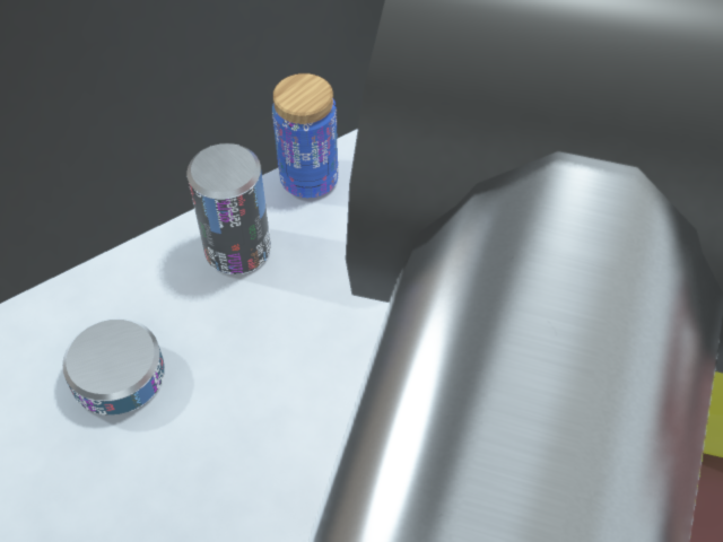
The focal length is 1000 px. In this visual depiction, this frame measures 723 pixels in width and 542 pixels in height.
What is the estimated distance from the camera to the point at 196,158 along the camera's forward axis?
905mm

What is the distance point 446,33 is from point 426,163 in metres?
0.032

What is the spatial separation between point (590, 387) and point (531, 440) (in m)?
0.017

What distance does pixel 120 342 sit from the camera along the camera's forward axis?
0.893 meters

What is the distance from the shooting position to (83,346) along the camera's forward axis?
892 mm

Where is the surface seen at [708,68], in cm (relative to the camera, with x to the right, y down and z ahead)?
(8.2, -4.8, 23.5)

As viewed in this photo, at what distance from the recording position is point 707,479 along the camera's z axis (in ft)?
2.746

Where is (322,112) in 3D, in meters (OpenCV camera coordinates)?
(-0.037, -0.149, 0.944)

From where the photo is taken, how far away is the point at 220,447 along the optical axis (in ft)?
2.855

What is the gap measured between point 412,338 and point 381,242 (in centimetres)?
3.9

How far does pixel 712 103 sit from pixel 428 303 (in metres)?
0.081

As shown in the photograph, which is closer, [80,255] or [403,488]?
[403,488]

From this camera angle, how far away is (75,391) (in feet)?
2.851

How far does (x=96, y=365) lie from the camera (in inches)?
34.63

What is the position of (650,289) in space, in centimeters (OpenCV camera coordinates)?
(6.5, 0.4, 22.4)

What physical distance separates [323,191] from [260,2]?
160.3cm

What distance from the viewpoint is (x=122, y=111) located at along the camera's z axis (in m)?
2.283

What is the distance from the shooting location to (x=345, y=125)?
7.384 feet

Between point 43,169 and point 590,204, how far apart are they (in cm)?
209.5
